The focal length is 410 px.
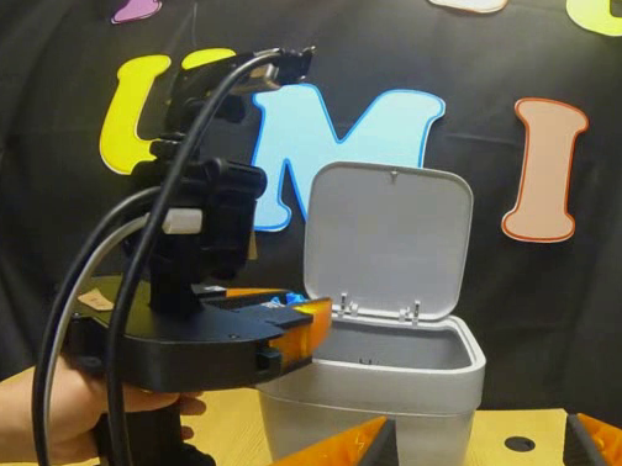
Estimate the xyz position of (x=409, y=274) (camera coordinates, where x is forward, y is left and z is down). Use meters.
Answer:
(0.467, -0.120, 0.058)

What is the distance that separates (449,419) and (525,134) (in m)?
0.579

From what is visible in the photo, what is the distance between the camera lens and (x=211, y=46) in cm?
74.8

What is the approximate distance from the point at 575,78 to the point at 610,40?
7.14 inches

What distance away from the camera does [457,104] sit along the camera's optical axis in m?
0.632

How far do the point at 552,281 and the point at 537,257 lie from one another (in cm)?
7.0

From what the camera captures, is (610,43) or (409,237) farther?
(610,43)

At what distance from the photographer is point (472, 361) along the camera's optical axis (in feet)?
0.969

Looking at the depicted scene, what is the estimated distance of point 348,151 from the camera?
0.655 meters

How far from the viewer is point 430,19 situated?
0.663 meters

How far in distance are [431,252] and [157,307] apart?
1.120ft

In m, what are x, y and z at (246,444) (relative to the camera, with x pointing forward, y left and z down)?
(0.523, 0.136, 0.350)

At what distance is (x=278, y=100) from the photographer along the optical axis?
69.4 cm

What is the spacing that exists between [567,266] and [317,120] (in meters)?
0.570

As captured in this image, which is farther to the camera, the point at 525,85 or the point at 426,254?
the point at 525,85

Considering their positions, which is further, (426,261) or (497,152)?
(497,152)

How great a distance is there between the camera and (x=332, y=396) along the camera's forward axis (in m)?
0.285

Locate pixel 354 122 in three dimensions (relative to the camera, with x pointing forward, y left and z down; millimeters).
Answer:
(662, -65, -217)

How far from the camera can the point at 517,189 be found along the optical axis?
616 millimetres

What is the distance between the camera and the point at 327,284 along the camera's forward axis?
0.489 m

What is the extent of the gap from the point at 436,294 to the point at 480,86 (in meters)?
0.453
